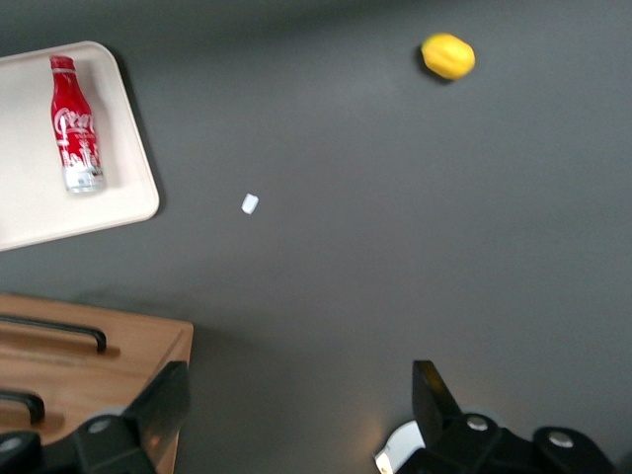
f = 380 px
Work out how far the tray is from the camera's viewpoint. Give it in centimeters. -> 61.1 cm.
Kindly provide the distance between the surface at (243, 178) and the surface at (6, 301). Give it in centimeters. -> 42.5 cm.
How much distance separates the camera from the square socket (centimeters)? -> No square socket in this image.
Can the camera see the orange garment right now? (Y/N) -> N.
